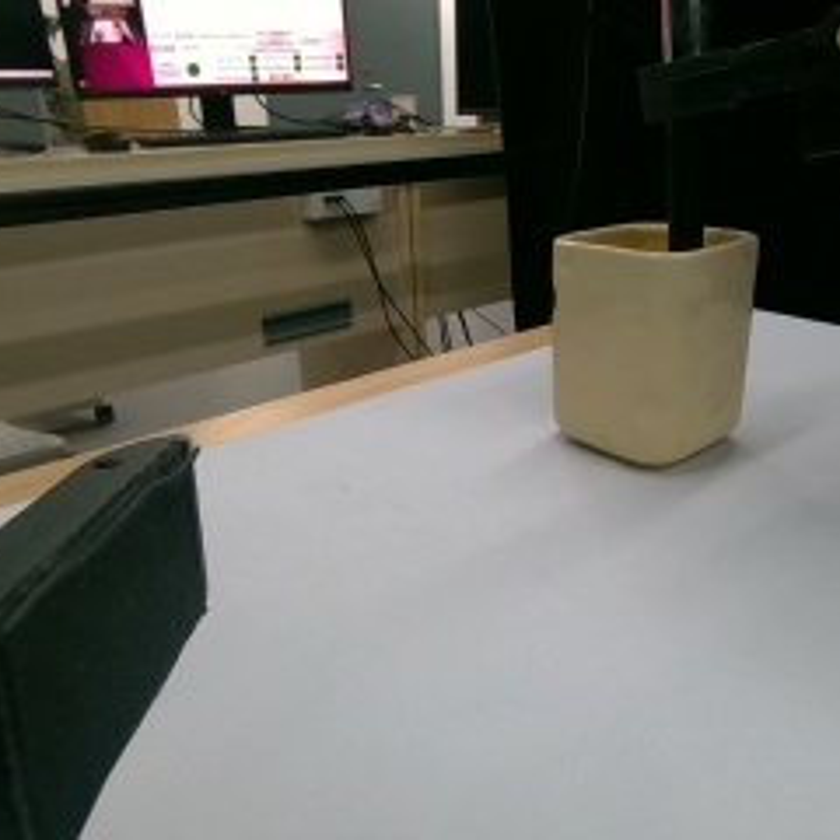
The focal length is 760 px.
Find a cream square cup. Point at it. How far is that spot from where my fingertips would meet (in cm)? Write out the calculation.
Where the fingertips would meet: at (527, 470), depth ≈ 11.4 cm
Cream square cup: at (649, 327), depth ≈ 35.1 cm
Forward = object depth - fingertip depth = 35.1 - 11.4 = 23.7 cm
Right of the fingertips ≈ 7.6 cm
Down from the fingertips ≈ -5.1 cm
Total distance = √(forward² + right² + down²) = √(23.7² + 7.6² + (-5.1)²) = 25.4 cm
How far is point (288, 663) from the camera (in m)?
0.258
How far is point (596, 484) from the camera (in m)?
0.371
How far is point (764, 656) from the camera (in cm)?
25.3
